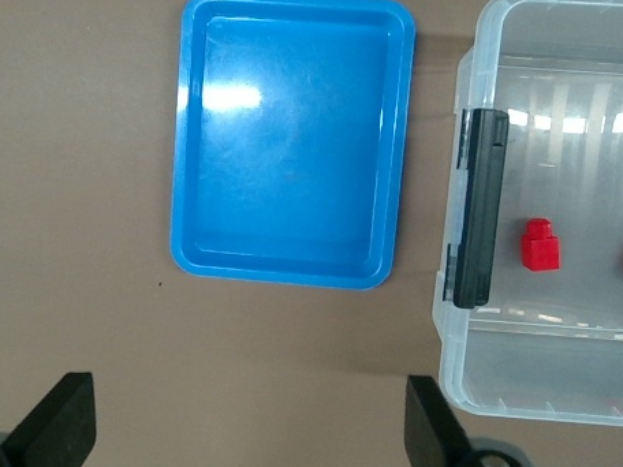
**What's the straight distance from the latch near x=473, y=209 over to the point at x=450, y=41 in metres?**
0.244 m

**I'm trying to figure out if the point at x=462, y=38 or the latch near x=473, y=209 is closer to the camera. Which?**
The latch near x=473, y=209

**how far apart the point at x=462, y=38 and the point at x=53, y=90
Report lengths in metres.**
0.490 m

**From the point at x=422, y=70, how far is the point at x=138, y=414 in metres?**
0.561 m

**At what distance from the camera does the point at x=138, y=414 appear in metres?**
0.692 m

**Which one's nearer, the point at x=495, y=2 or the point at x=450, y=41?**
The point at x=495, y=2

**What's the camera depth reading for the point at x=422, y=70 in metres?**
0.614 m

